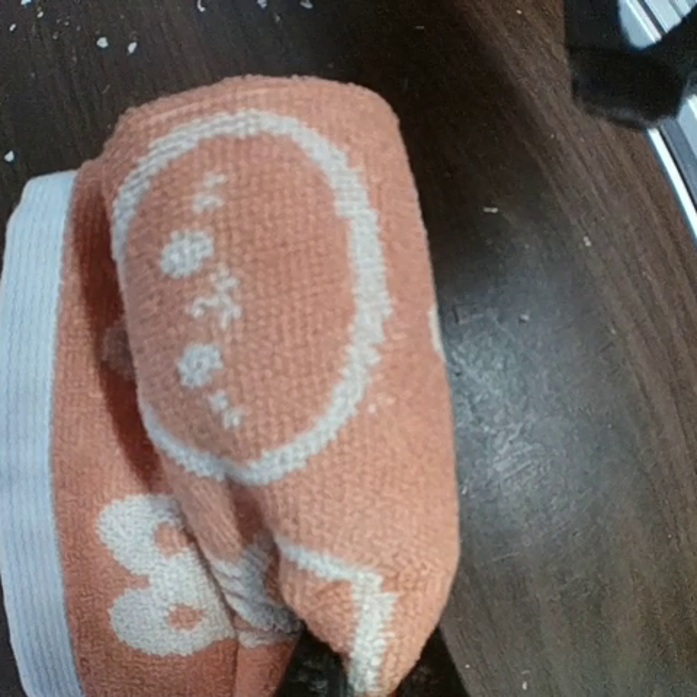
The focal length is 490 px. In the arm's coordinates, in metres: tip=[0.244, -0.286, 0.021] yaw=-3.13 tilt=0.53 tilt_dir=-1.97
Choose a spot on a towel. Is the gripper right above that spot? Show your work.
Towel: pixel (224, 446)
Going straight down, the gripper lands at: (353, 581)
Gap right in the image ≈ -0.027 m
Gap up in the image ≈ 0.040 m
Image right, in the arm's axes = (cos(yaw), sin(yaw)) = (cos(-3.13), sin(-3.13)) = (-1.000, -0.012)
Image up, in the arm's axes = (-sin(yaw), cos(yaw)) = (0.012, -1.000)
Move = gap right × image right + gap up × image up = -0.027 × (-1.000, -0.012) + 0.040 × (0.012, -1.000) = (0.027, -0.040) m
New position = tip + move = (0.244, -0.286) + (0.027, -0.040) = (0.271, -0.326) m
Distance to move = √(0.027² + (-0.040)²) = 0.048 m
Lined up (within 0.02 m)? 0.048 ≥ 0.02, so no
